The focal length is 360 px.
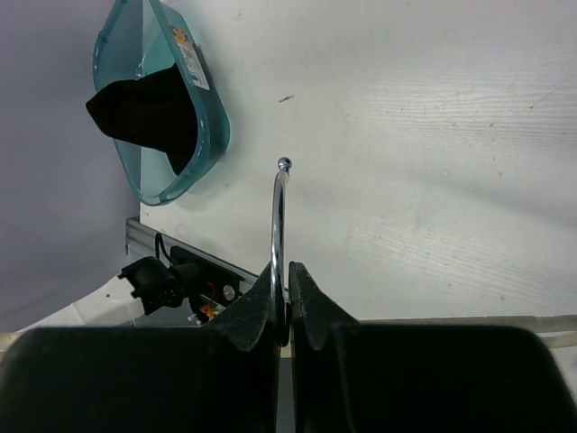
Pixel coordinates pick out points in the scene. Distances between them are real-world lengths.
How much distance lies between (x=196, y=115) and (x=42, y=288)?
0.530m

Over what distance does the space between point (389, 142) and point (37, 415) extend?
442 mm

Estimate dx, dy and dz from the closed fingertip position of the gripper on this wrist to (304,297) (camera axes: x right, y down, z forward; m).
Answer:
(0.008, 0.004, -0.052)

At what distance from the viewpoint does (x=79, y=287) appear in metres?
0.800

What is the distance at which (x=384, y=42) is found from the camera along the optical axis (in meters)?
0.421

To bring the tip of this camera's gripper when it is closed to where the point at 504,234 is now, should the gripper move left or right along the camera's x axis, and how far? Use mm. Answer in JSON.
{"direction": "right", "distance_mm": 230}

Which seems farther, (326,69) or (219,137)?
(219,137)

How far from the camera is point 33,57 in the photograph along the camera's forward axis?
25.38 inches

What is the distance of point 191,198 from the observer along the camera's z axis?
2.269 ft

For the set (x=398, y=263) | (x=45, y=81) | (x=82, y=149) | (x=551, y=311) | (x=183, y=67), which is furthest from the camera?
(x=82, y=149)

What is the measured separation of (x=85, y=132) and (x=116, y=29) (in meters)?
0.218

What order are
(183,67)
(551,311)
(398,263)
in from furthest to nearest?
1. (183,67)
2. (398,263)
3. (551,311)

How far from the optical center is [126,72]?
744 mm

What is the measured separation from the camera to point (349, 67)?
17.83 inches

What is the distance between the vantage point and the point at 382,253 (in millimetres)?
454

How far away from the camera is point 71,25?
0.682m

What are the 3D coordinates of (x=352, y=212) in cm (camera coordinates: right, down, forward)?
(8.7, -0.4, 47.5)

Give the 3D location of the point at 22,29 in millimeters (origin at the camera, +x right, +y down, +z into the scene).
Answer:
(-469, -331, 625)

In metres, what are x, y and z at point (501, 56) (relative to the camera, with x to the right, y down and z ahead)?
(0.214, -0.158, 0.349)

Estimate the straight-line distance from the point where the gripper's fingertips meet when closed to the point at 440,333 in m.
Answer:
0.118

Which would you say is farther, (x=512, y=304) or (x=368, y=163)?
(x=368, y=163)

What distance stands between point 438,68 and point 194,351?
1.411 feet

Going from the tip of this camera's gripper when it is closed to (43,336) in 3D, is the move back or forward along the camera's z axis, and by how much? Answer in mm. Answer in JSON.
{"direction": "back", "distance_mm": 116}

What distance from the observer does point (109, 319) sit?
0.512 meters

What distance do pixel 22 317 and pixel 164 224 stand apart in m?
0.339

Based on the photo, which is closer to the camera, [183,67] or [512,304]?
[512,304]

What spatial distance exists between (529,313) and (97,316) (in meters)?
0.538
